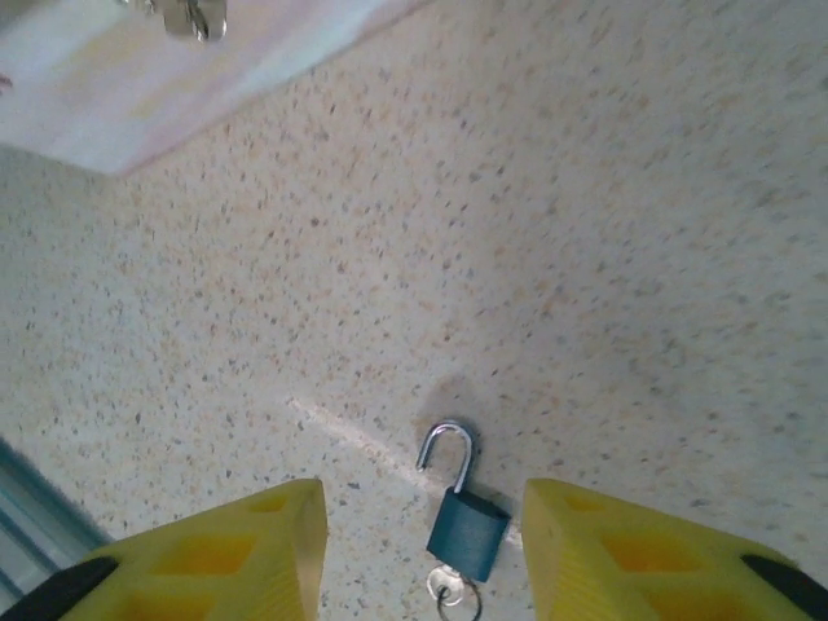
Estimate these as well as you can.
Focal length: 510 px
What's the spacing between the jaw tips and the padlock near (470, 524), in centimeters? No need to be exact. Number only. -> 9
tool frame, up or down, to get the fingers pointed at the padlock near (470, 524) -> down
